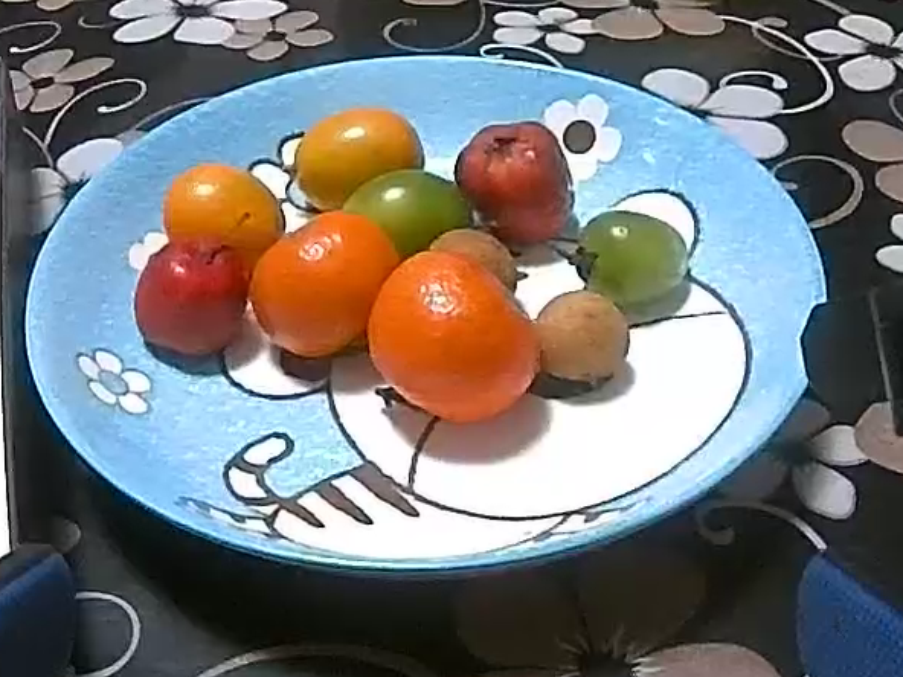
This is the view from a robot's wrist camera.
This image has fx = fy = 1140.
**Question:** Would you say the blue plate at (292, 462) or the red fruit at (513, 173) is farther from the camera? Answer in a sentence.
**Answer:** Comparing the blue plate at (292, 462) with the red fruit at (513, 173), the object at greater depth is the red fruit.

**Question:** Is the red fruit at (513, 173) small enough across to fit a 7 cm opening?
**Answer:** Yes.

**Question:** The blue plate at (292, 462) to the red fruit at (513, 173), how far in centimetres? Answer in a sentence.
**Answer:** Measured point to point, the blue plate at (292, 462) and the red fruit at (513, 173) are 10.4 cm apart.

